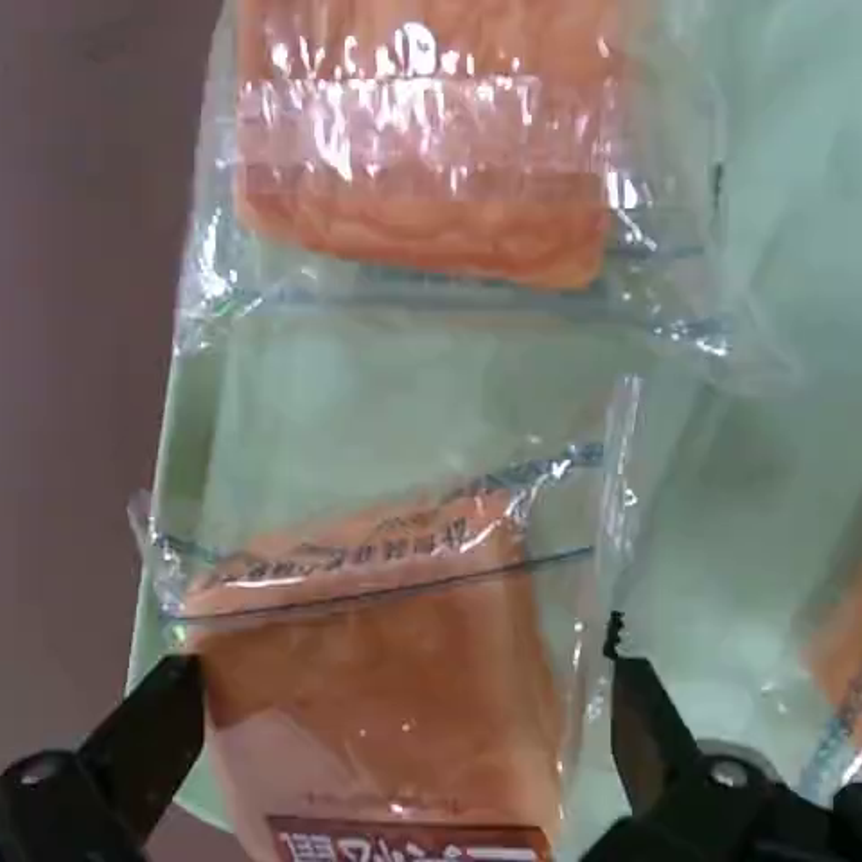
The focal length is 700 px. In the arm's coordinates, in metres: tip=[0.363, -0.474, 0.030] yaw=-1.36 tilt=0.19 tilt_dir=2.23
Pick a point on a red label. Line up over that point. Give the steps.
Red label: pixel (315, 834)
Spot straight below the gripper: (411, 667)
Error right in the picture ~ -0.016 m
Error up in the picture ~ -0.027 m
Picture right, in the arm's axes = (cos(yaw), sin(yaw)) = (cos(-1.36), sin(-1.36)) = (0.209, -0.978)
Picture up, in the arm's axes = (-sin(yaw), cos(yaw)) = (0.978, 0.209)
Move = error right * picture right + error up * picture up = -0.016 * (0.209, -0.978) + (-0.027) * (0.978, 0.209) = (-0.030, 0.010) m
Target = tip + move = (0.363, -0.474) + (-0.030, 0.010) = (0.333, -0.464) m
Length of the move = sqrt((-0.030)**2 + 0.010**2) = 0.032 m
Lined up before the move (within 0.02 m)? 0.032 >= 0.02, so no
